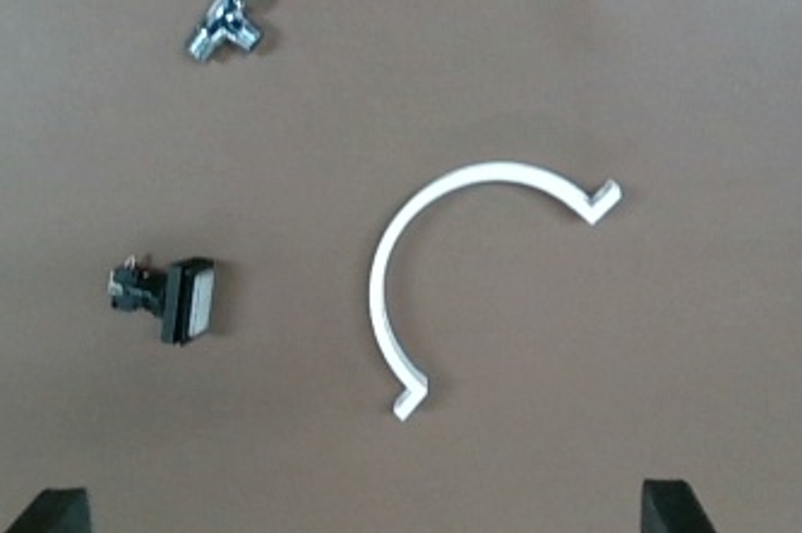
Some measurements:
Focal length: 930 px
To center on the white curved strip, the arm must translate right.
